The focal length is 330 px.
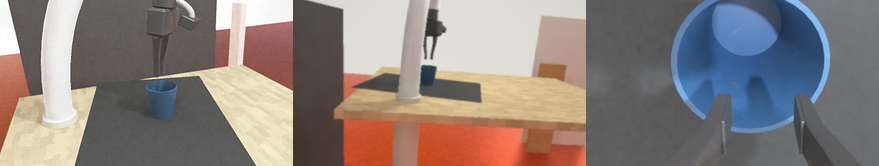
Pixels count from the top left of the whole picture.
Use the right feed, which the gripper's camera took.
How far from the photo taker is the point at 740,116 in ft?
0.632

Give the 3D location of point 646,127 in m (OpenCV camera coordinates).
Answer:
(-0.071, 0.036, 0.284)

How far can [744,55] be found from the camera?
9.85 inches

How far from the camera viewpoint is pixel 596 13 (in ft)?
0.792

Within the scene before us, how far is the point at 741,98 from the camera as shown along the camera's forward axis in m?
0.206

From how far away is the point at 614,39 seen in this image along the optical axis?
25.0 centimetres

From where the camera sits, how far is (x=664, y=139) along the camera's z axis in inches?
11.39

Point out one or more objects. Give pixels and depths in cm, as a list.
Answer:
- cup (750, 56): 25.0 cm

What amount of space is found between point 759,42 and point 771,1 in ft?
0.105

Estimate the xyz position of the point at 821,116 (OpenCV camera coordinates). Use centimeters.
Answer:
(7.8, 2.9, 28.0)

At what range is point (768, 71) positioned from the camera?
0.225 metres

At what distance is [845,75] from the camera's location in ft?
0.860
